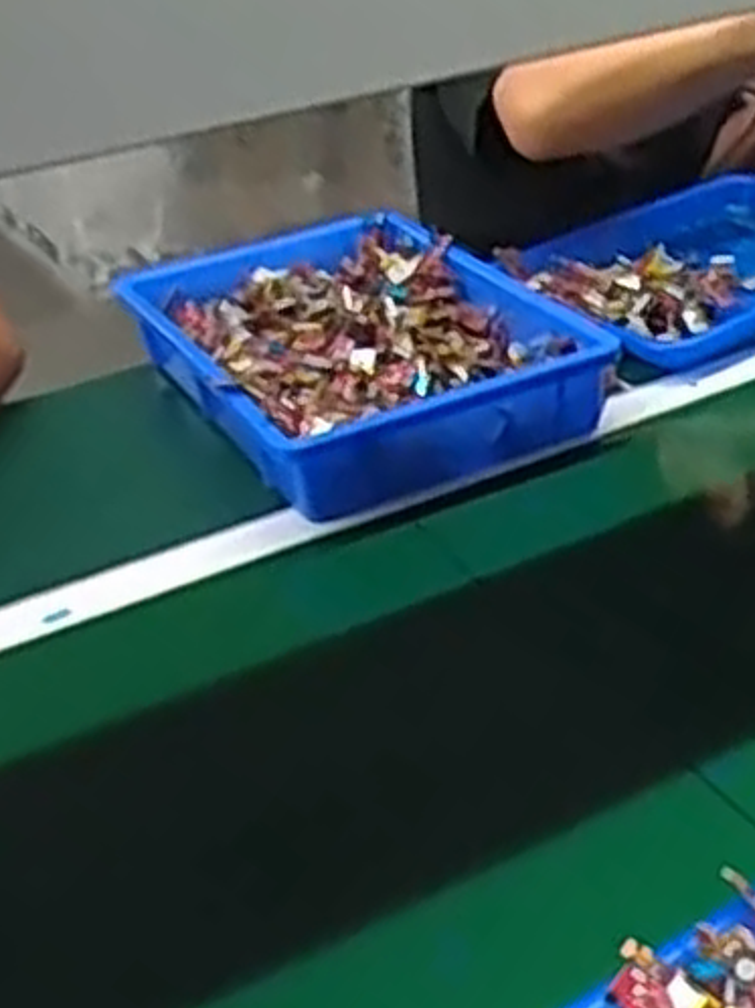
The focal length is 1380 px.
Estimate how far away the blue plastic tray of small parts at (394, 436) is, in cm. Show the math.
Opposite edges: (116, 283), (617, 353)
Physical size ≈ 37.3 cm
Size in the image = √((617 − 116)² + (353 − 283)²) = 506 px
Depth = focal length × physical size ÷ size in the image = 1380 × 37.3 ÷ 506 = 101.7 cm
